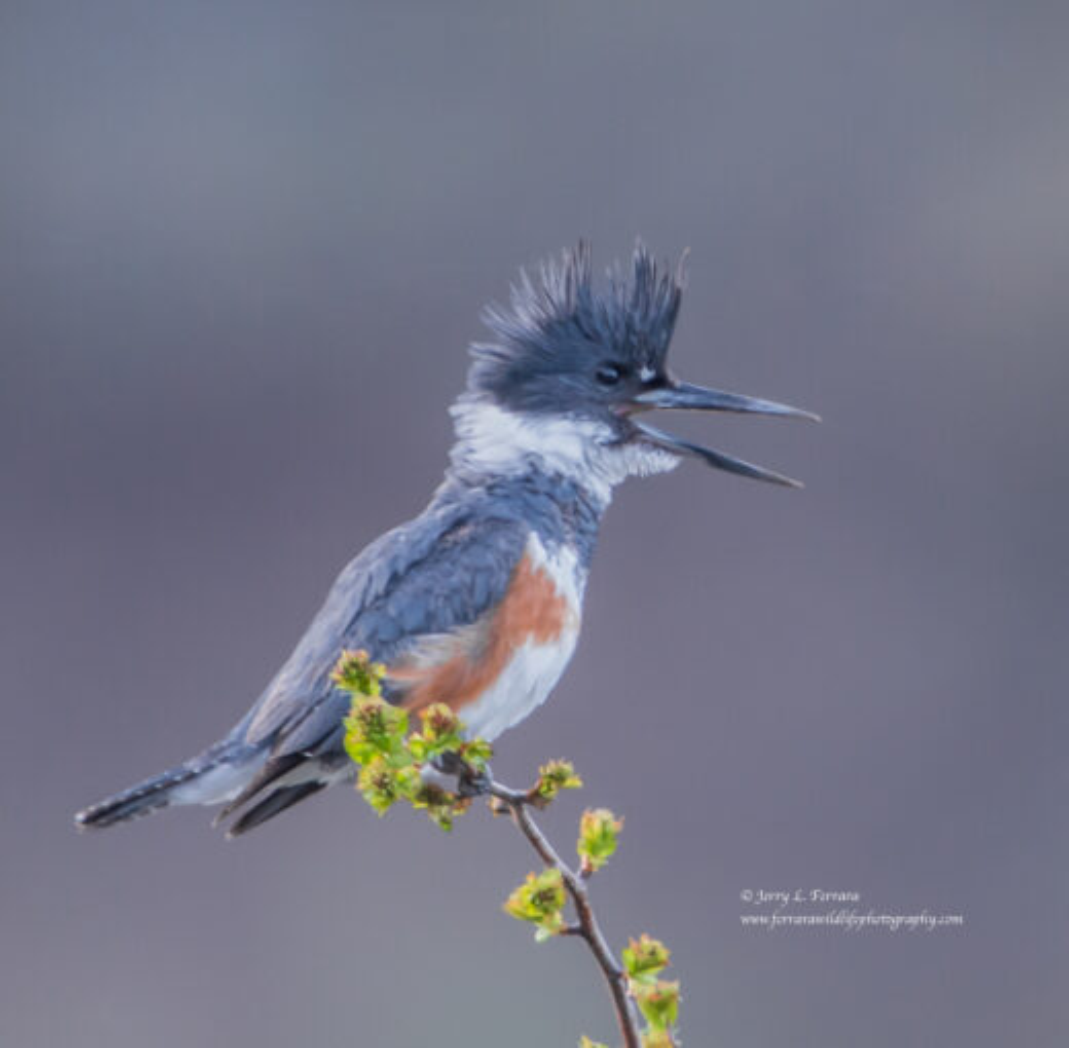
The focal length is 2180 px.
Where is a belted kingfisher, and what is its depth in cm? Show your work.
Pixel: (477, 539)
Edge pixels: (231, 835), (681, 268)
Apparent size = √((681 - 231)² + (835 - 268)²) = 724 px
Actual size ≈ 25.0 cm
Distance = focal length · actual size / apparent size = 2180 · 25.0 / 724 = 75.3 cm
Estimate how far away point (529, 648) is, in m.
0.75
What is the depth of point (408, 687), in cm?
72.6
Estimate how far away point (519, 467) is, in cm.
77.5
